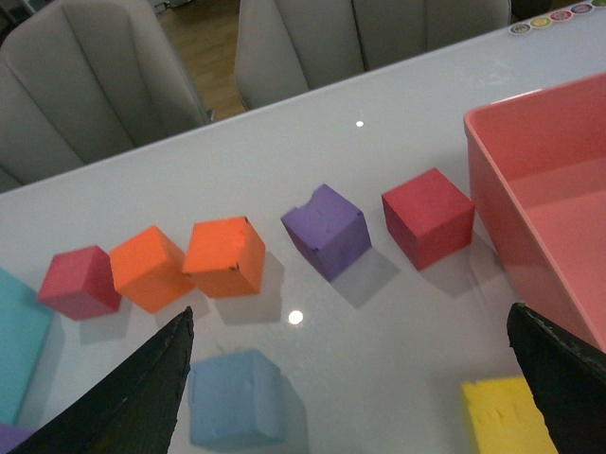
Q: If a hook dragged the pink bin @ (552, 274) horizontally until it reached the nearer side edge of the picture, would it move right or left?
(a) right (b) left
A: a
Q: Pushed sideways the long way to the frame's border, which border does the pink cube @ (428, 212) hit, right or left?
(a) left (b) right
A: a
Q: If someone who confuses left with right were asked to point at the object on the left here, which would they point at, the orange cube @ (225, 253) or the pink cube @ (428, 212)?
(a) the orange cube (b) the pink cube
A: b
